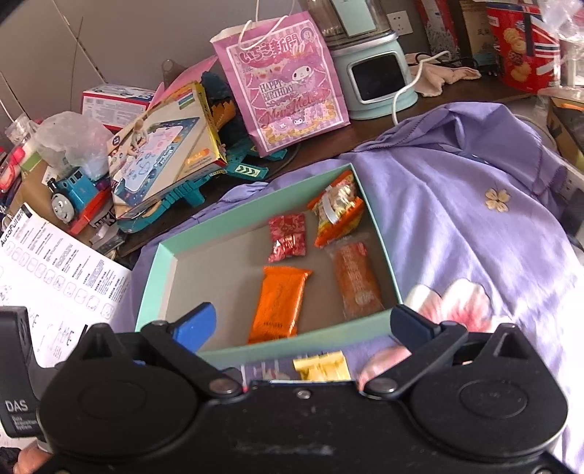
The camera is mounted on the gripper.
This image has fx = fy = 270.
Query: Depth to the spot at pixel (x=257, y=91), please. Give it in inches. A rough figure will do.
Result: approx. 17 in
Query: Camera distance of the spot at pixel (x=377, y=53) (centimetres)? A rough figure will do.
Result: approx. 44 cm
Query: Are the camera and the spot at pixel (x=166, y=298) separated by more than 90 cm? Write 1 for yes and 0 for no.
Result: 0
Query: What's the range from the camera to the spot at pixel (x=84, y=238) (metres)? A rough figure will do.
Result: approx. 0.69 m
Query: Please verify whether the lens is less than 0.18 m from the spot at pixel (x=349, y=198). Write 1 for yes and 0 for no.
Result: 0
